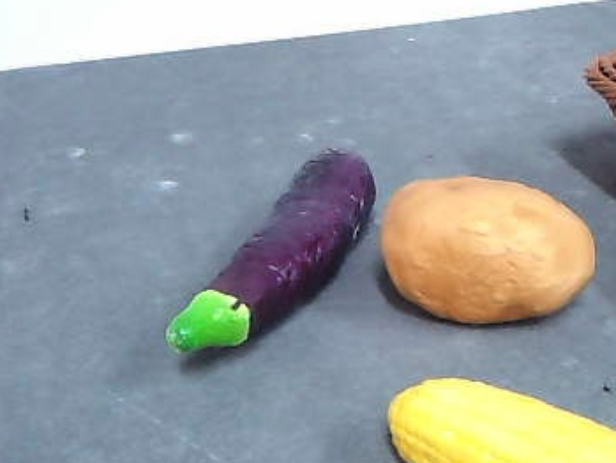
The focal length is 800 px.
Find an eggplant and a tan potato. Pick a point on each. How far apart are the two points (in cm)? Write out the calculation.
Eggplant: pixel (316, 225), depth ≈ 36.7 cm
Tan potato: pixel (480, 251), depth ≈ 32.2 cm
Offset in the image plane ≈ 7.4 cm
Depth offset = 36.7 − 32.2 = 4.5 cm
Straight-line distance = √(offset in the image plane² + depth offset²) = √(7.4² + 4.5²) = 8.7 cm
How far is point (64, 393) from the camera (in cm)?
31.7
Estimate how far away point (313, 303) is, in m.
0.37
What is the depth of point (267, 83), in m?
0.61
